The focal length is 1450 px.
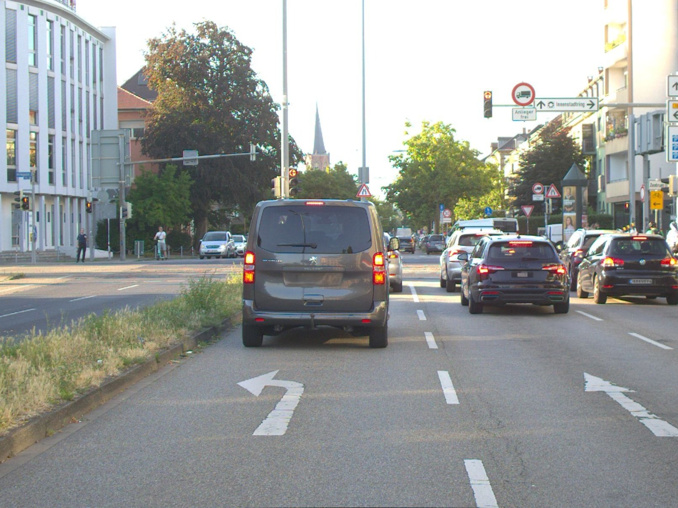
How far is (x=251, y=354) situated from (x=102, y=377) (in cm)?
475

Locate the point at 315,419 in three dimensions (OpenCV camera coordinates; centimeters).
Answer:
(-19, 130, 1150)

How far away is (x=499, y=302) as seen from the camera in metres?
25.9

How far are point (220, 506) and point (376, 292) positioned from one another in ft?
32.4

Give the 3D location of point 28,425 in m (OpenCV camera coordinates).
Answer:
(-2.18, 1.20, 10.26)

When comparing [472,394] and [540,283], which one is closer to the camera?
[472,394]

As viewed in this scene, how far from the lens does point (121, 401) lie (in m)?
12.8

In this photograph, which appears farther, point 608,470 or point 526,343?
point 526,343

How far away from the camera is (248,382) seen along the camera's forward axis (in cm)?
1446

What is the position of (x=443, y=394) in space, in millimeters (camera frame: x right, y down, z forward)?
(961, 1291, 13427)

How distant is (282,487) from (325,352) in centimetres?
931

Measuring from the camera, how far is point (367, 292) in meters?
17.7

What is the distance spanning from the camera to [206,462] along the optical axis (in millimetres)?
9446

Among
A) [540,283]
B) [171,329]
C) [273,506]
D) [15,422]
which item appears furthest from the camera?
[540,283]

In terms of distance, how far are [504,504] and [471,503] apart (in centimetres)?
19

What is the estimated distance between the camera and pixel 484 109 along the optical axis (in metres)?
43.9

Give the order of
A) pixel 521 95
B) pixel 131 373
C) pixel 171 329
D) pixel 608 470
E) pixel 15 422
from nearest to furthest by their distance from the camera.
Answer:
pixel 608 470, pixel 15 422, pixel 131 373, pixel 171 329, pixel 521 95

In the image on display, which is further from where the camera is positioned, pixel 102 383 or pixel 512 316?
pixel 512 316

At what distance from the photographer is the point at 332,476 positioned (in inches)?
351

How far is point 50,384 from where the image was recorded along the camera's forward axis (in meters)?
11.8

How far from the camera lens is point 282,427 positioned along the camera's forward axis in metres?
11.2

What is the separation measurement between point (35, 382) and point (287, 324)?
19.4ft

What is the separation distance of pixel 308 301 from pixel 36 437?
7930 mm
